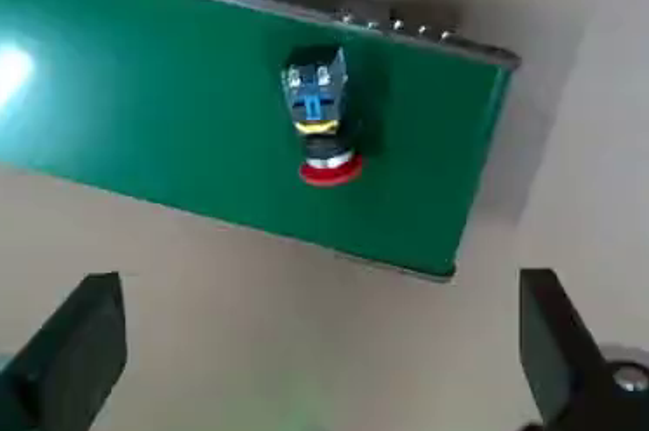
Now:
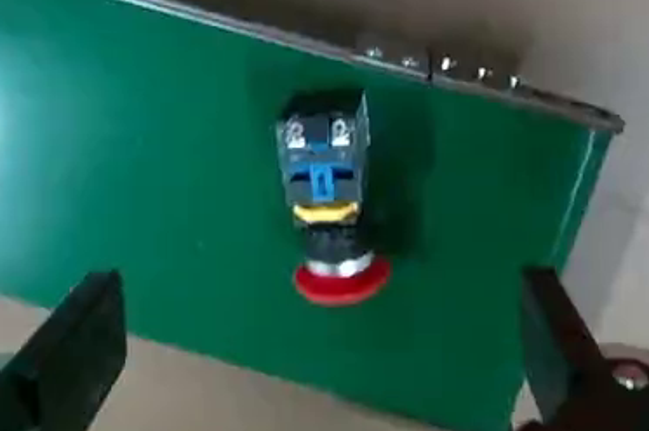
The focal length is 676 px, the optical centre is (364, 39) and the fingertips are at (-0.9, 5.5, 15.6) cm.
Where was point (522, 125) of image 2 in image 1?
[451, 65]
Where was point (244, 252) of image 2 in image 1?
[263, 153]
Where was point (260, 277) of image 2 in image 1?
[274, 169]
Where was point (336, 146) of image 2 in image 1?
[321, 84]
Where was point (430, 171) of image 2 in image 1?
[388, 96]
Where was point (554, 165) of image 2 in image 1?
[474, 91]
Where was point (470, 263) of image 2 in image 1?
[419, 157]
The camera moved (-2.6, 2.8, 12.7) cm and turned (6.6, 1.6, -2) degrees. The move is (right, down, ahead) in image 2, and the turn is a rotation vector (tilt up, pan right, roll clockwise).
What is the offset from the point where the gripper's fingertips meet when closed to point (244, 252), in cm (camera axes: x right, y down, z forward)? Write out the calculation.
Same point in image 1: (263, 153)
Lens distortion: small, but there's too little parallax to triangulate reliably
Depth by eye ≈ 29.1 cm
Right of the camera = (x − centre x) × depth ÷ focal length = (244 − 364) × 29.1 ÷ 676 = -5.2 cm
Down from the camera = (y − centre y) × depth ÷ focal length = (252 − 39) × 29.1 ÷ 676 = 9.2 cm
Offset = (right, down, depth) − fingertips = (-5.2, 9.2, 29.1) − (-0.9, 5.5, 15.6) = (-4.3, 3.7, 13.5) cm
Between the fingers? no
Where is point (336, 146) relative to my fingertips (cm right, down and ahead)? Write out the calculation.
Same point in image 1: (321, 84)
Lens distortion: small
Without the rotation = (321, 84) rotated by (-6.6, -1.6, 2) degrees = (298, 161)
Shift in x = 298 − 336 = -38 px
Pixels from centre = 298 − 364 = -66 px
Depth = (focal length × move right − pixels from centre × move ahead) ÷ shift = (676 × (-2.6) − (-66) × 12.7) ÷ (-38) = (-1757.6 − (-838.2)) ÷ (-38) = -919.4 ÷ (-38) = 24.2 cm
Right of the camera = (x − centre x) × depth ÷ focal length = (336 − 364) × 24.2 ÷ 676 = -1.0 cm
Down from the camera = (y − centre y) × depth ÷ focal length = (146 − 39) × 24.2 ÷ 676 = 3.8 cm
Offset = (right, down, depth) − fingertips = (-1.0, 3.8, 24.2) − (-0.9, 5.5, 15.6) = (-0.1, -1.7, 8.6) cm
Between the fingers? no
